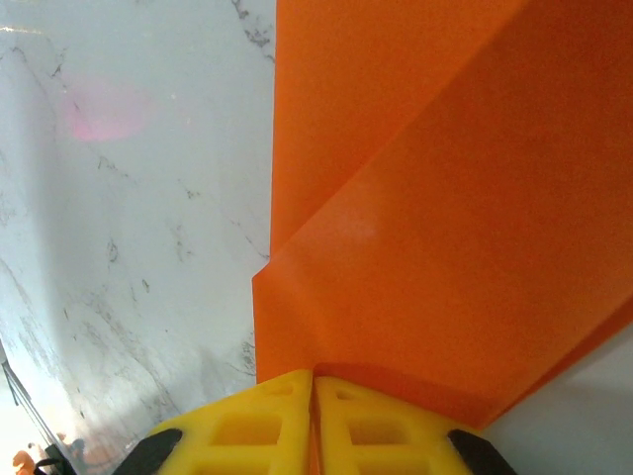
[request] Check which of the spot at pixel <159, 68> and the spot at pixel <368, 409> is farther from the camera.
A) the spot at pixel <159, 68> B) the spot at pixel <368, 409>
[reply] A
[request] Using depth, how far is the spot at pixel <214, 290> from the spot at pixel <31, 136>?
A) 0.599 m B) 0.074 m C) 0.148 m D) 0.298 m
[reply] C
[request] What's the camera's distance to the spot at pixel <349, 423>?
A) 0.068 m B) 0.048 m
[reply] A
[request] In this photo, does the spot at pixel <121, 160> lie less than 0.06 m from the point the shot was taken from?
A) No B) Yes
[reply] A
